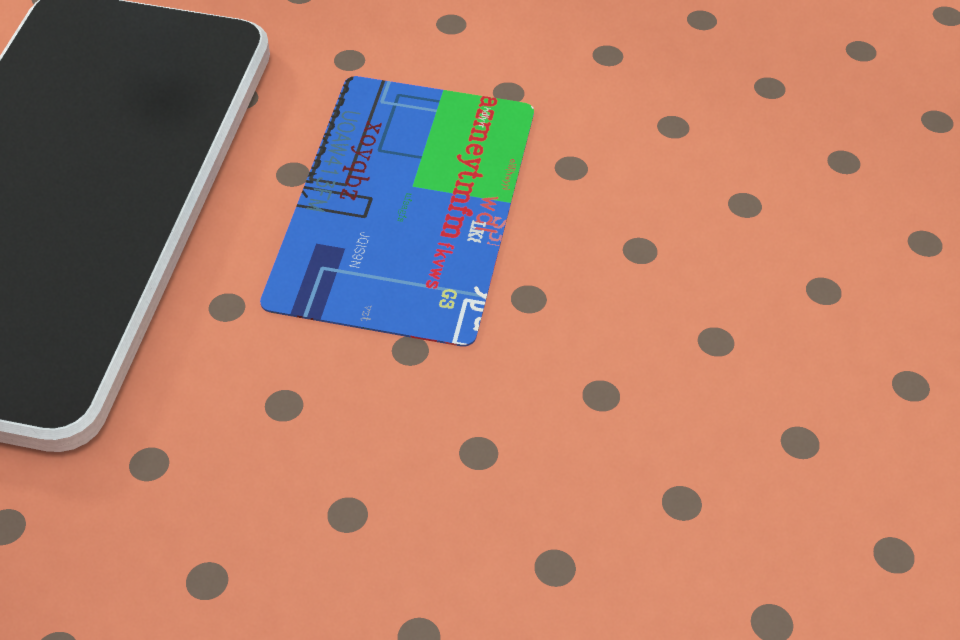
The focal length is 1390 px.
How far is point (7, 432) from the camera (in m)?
0.309
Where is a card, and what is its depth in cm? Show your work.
Location: (402, 212)
Edges: (305, 183), (502, 234)
Span in pixels = sqrt((502 - 305)^2 + (234 - 183)^2) = 203 px
Physical span ≈ 5.4 cm
Distance = focal length * physical span / span in pixels = 1390 * 5.4 / 203 = 37.0 cm
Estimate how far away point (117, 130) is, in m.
0.365
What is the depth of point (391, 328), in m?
0.336
